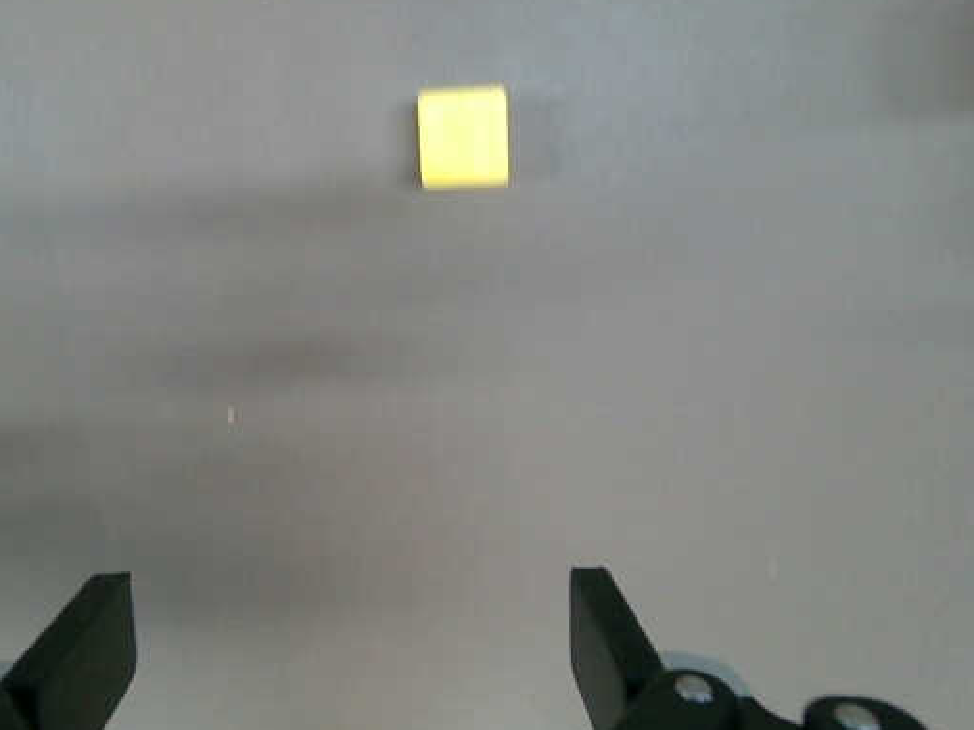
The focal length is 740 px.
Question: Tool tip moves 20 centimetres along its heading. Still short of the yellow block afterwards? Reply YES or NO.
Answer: YES

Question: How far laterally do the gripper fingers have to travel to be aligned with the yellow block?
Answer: I'd say 5 centimetres right.

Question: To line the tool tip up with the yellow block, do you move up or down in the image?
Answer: Up in the wrist-cam view.

